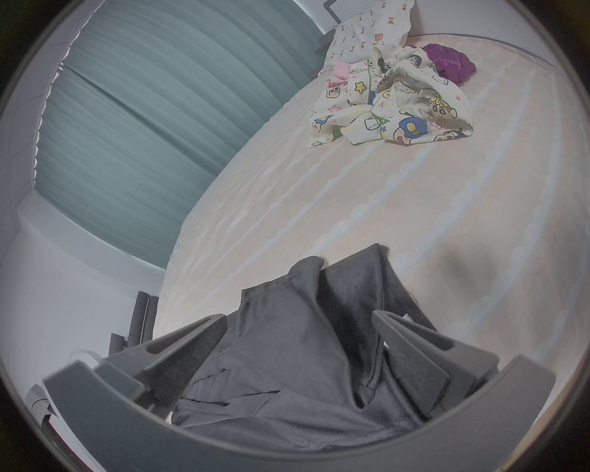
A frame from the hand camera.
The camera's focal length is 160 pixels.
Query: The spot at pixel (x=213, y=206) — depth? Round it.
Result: 0.69 m
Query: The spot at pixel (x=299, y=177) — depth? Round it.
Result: 0.30 m
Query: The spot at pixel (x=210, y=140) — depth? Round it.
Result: 1.18 m
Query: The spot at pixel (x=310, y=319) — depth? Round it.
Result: 0.14 m
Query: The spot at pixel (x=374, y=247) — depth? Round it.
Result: 0.14 m
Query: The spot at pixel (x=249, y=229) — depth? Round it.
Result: 0.34 m
